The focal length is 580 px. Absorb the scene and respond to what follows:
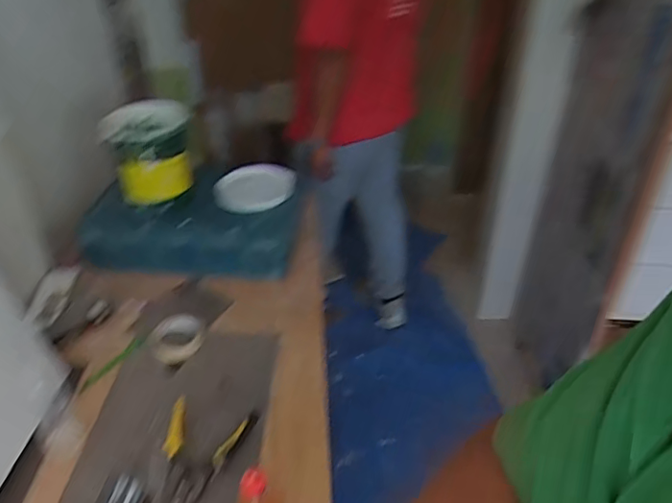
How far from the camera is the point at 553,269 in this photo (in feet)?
4.40

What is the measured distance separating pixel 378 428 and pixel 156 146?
1019 mm

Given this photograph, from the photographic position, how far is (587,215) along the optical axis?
4.235 ft

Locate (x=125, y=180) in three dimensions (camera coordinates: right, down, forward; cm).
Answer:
(-46.3, -15.5, 127.4)

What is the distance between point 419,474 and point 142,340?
0.94 m

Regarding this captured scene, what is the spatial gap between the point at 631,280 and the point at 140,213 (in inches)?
43.93

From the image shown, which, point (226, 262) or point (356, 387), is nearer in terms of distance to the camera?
point (226, 262)

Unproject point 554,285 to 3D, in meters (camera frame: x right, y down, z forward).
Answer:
(0.509, 0.079, 1.351)

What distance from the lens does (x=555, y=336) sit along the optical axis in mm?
1441

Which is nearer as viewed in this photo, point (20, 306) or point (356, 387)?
point (20, 306)

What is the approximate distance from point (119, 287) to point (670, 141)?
1174mm

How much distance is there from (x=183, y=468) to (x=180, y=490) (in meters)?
0.03

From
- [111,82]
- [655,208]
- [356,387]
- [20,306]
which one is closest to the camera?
[20,306]

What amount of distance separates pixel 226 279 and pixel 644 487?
3.662ft

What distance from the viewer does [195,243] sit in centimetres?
130.5

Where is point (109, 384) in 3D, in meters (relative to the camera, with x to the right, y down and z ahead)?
(-0.437, 0.257, 1.120)

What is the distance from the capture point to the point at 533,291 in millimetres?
1363

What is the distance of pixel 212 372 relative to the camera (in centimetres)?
113.1

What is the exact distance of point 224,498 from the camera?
2.938 feet

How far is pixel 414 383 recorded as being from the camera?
1.84 m

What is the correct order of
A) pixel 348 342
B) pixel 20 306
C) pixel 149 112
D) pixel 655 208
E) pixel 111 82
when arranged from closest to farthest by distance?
pixel 20 306 → pixel 655 208 → pixel 149 112 → pixel 111 82 → pixel 348 342

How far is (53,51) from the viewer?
149.0cm

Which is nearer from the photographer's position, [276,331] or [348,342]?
[276,331]
